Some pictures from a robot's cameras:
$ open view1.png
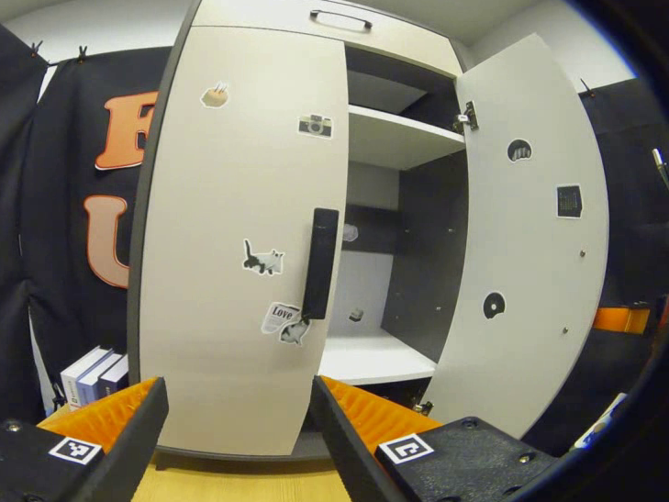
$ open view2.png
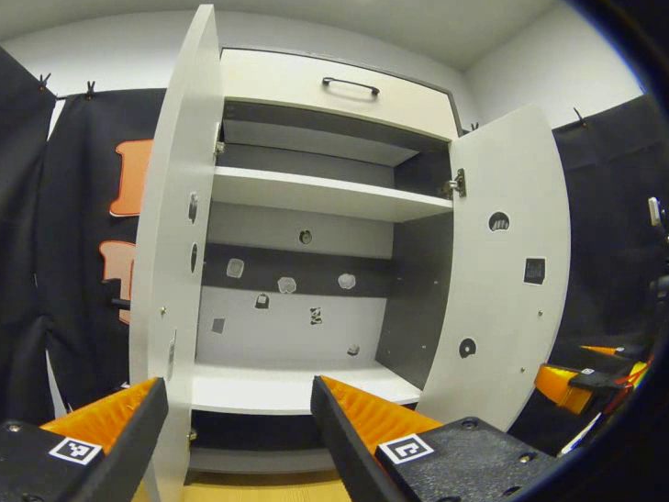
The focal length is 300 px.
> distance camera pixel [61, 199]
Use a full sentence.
The distance between the camera and pixel [61, 199] comes out to 0.55 m.
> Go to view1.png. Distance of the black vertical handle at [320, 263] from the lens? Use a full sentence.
The camera is separated from the black vertical handle at [320, 263] by 0.35 m.
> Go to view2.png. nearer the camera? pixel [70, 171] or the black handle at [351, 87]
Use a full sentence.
Of the black handle at [351, 87] and pixel [70, 171], the one nearer the lens is the black handle at [351, 87].
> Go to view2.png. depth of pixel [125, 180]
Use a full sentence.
The distance between the lens and pixel [125, 180] is 0.61 m.
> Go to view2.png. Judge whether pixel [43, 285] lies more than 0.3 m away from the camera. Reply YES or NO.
YES.
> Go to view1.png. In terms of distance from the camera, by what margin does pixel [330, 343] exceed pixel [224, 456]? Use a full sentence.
With pixel [224, 456] set to zero depth, pixel [330, 343] sits at 0.25 m.
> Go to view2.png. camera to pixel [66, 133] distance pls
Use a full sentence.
Measured from the camera, pixel [66, 133] is 0.54 m away.
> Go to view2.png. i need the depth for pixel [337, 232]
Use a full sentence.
Pixel [337, 232] is at a depth of 0.54 m.
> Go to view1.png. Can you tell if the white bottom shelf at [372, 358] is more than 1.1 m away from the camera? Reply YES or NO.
NO.
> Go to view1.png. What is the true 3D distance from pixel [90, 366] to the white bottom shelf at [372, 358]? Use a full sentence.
The segment joining pixel [90, 366] and the white bottom shelf at [372, 358] has a length of 0.54 m.
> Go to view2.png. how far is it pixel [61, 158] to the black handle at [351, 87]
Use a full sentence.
distance from pixel [61, 158] to the black handle at [351, 87] is roughly 0.86 m
